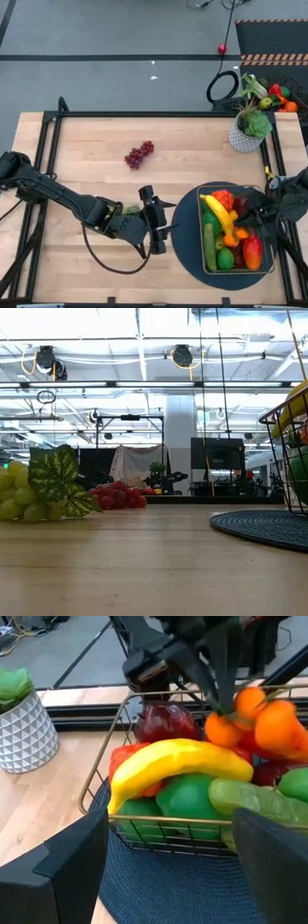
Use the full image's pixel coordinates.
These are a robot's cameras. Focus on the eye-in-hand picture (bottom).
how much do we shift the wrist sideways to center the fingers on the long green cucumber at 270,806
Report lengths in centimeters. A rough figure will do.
10 cm to the right, more or less.
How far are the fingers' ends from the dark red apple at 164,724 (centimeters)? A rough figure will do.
The gap is 25 cm.
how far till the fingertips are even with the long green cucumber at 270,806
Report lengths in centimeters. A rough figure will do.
12 cm along the approach axis.
